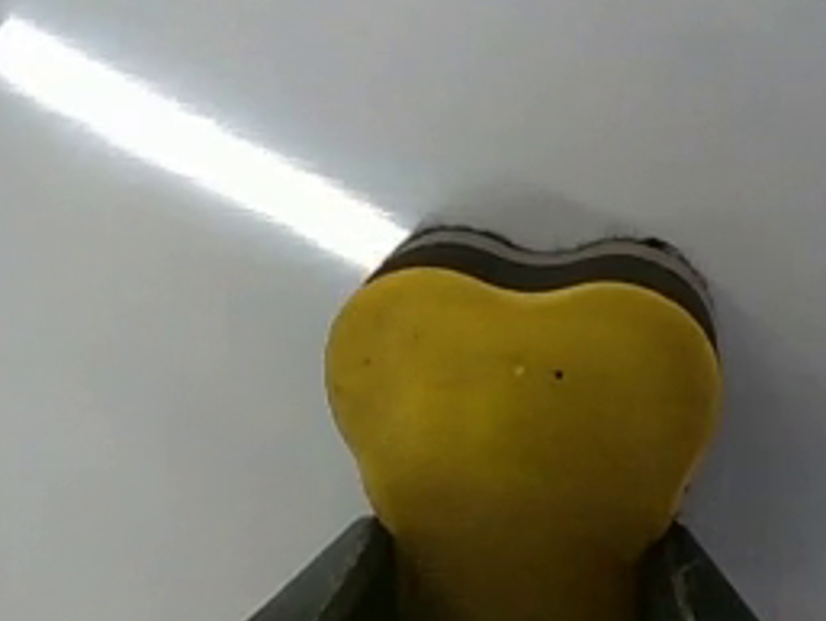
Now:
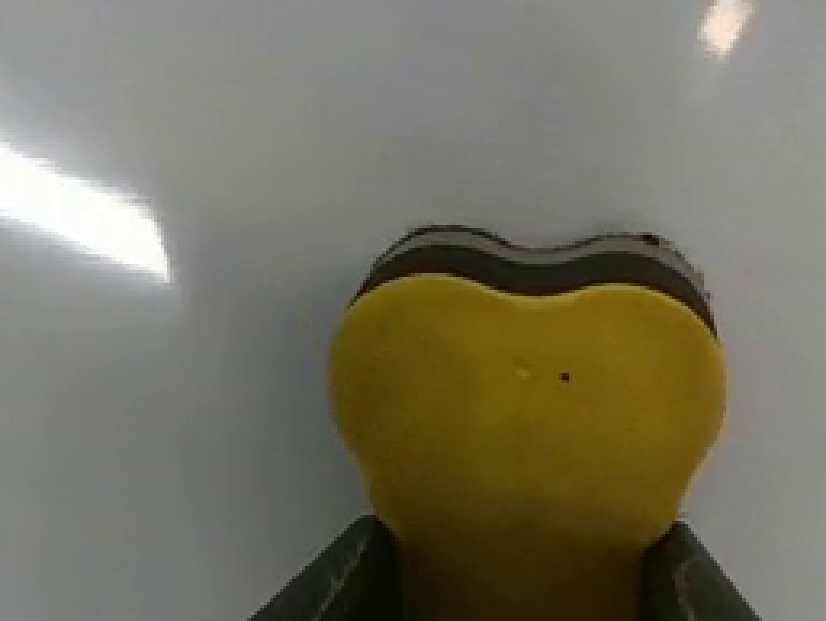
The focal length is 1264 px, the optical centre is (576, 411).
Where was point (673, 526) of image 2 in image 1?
on the gripper
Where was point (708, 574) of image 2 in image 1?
on the gripper
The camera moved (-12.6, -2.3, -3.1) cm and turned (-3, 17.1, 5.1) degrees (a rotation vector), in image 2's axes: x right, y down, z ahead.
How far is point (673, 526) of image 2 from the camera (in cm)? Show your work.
In image 1: it moves with the camera, so can't triangulate
Depth ≈ 14.2 cm
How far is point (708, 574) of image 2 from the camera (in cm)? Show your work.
In image 1: it moves with the camera, so can't triangulate
Depth ≈ 12.6 cm
